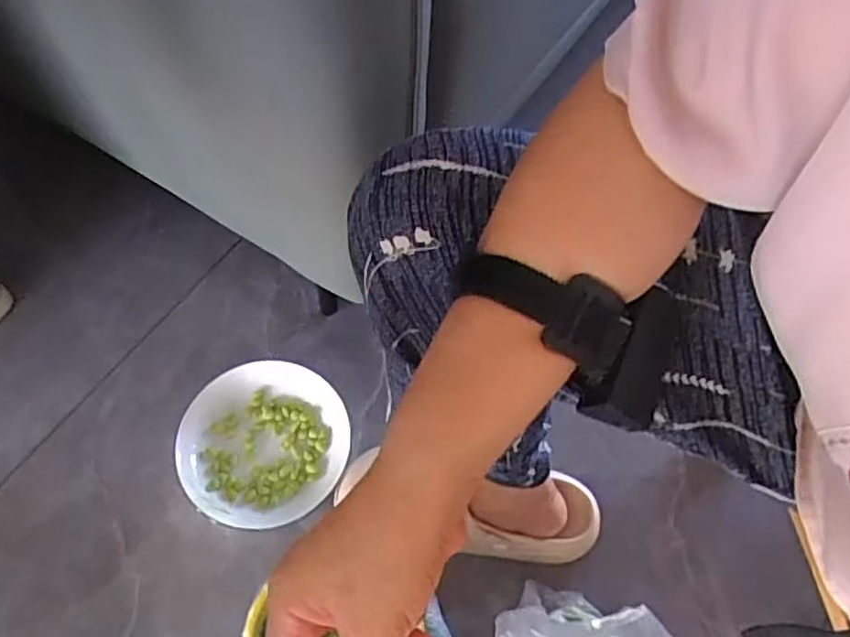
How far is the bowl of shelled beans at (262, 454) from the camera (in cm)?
72.2
